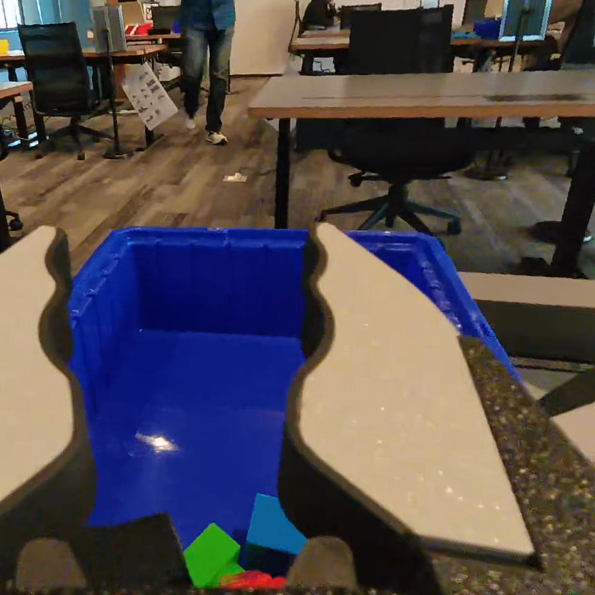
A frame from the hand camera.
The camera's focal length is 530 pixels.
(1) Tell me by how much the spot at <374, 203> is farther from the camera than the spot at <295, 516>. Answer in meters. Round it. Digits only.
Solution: 2.56
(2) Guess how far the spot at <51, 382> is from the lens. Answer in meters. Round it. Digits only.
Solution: 0.07
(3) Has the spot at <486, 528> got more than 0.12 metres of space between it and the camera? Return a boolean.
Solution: False
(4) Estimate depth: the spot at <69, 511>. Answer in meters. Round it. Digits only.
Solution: 0.07
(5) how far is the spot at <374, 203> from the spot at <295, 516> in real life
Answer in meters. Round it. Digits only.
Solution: 2.62
